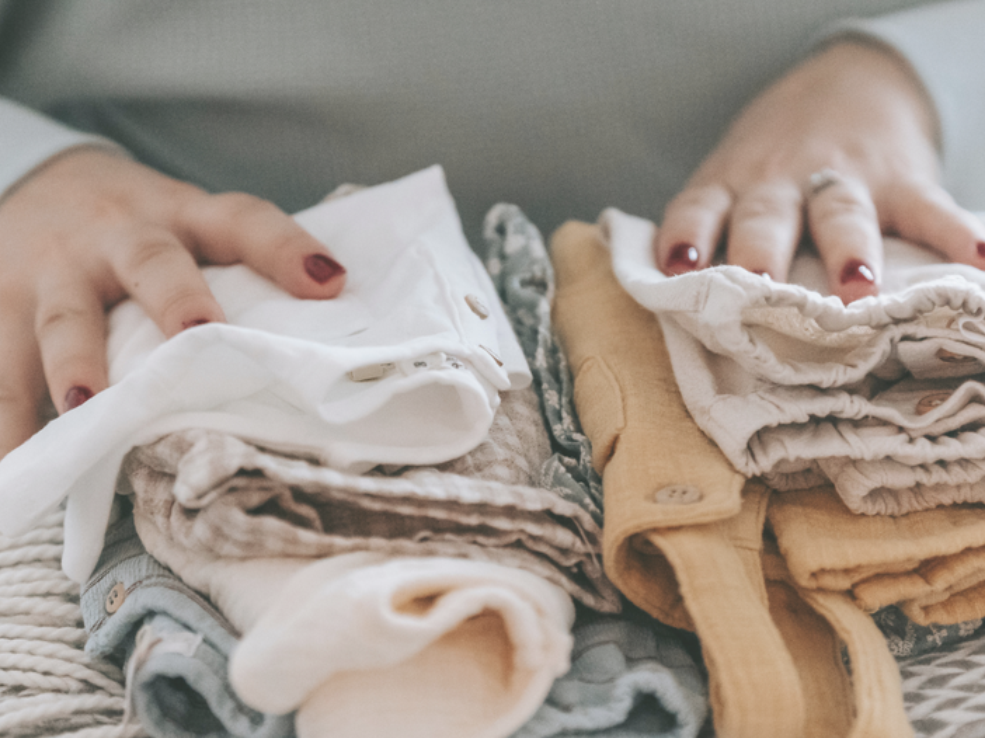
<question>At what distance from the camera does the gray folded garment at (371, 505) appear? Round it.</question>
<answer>43cm.</answer>
